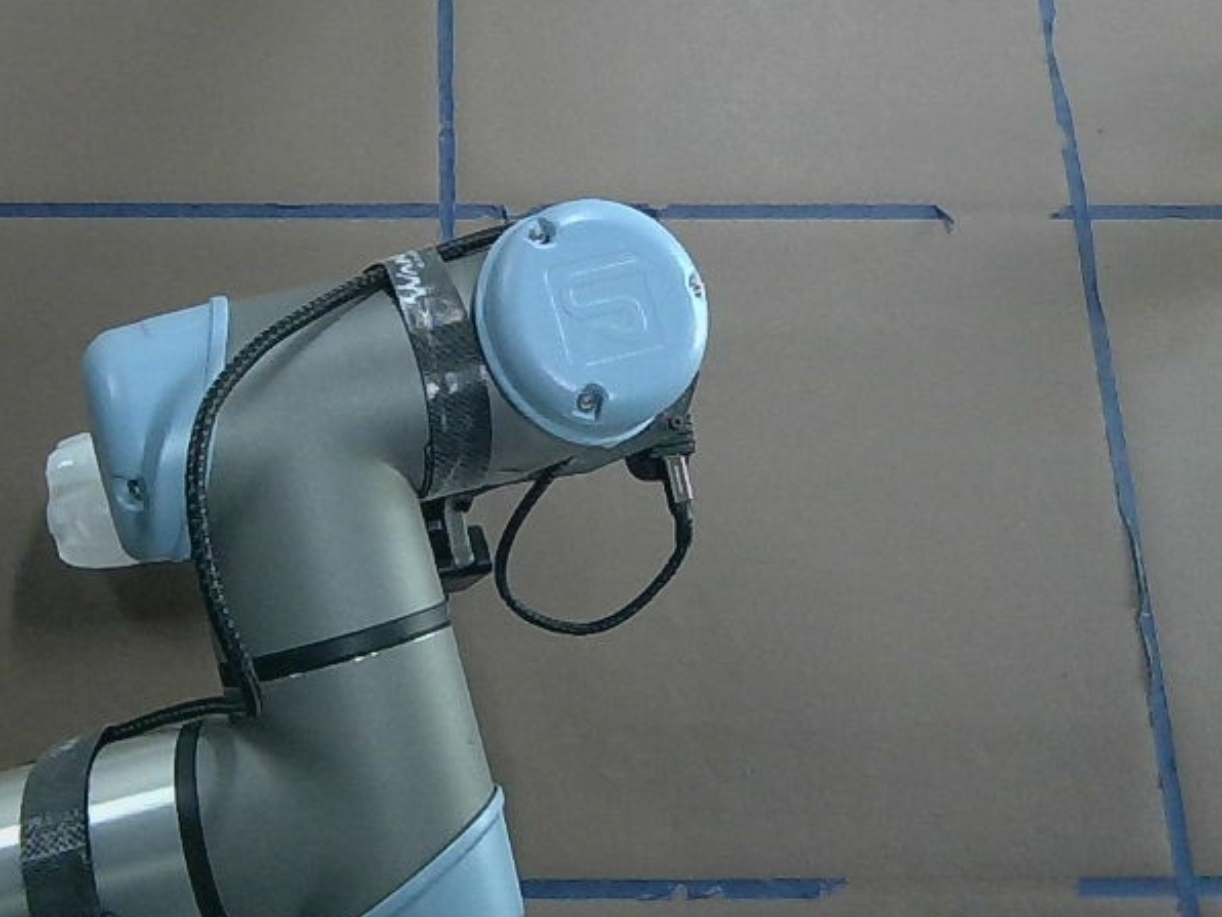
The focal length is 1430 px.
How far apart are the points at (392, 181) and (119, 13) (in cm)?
21.9
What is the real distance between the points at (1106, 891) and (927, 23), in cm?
54.1
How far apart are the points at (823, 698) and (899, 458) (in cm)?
15.2
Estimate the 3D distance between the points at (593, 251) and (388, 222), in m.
0.461
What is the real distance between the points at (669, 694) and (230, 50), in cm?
49.5
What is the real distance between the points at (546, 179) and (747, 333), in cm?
15.9
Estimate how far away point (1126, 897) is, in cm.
75.8
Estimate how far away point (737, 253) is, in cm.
89.1
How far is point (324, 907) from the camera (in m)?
0.423
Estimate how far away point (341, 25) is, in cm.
94.4
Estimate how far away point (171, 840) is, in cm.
42.2
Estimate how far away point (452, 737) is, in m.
0.436
